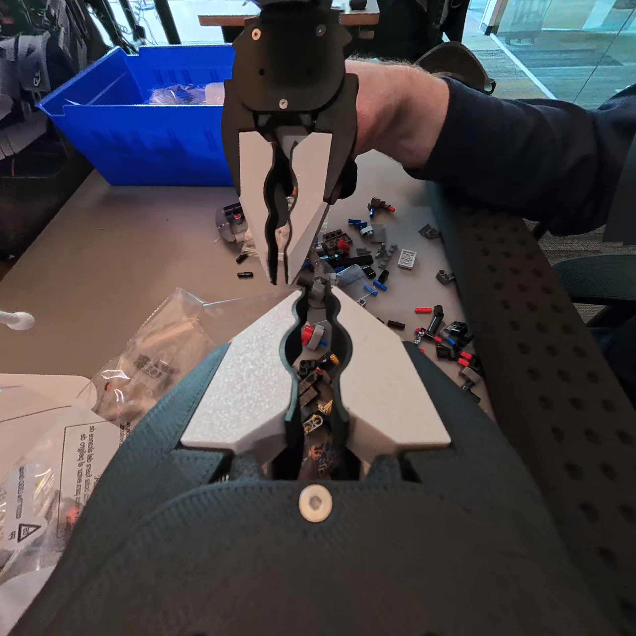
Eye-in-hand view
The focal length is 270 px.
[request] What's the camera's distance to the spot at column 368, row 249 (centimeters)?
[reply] 31.5 cm
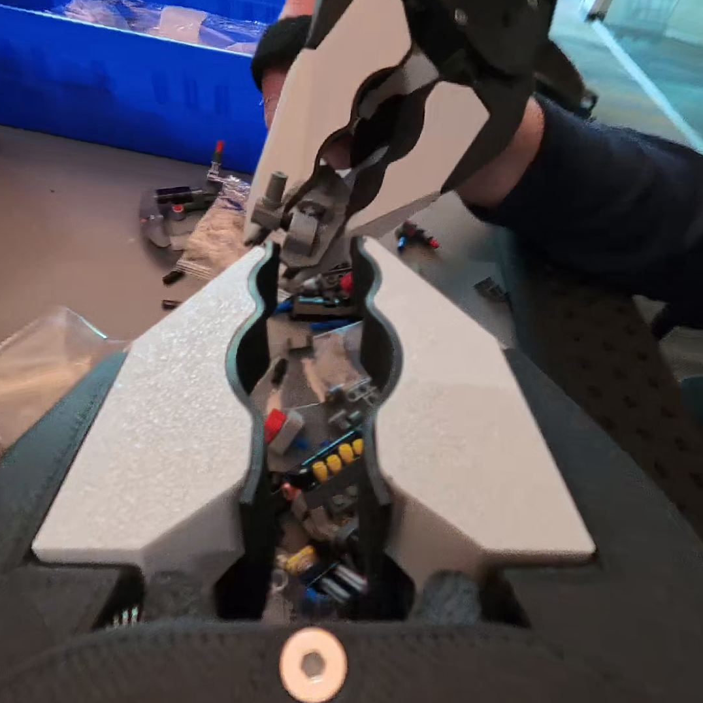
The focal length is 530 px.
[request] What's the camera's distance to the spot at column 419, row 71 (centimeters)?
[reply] 19.7 cm
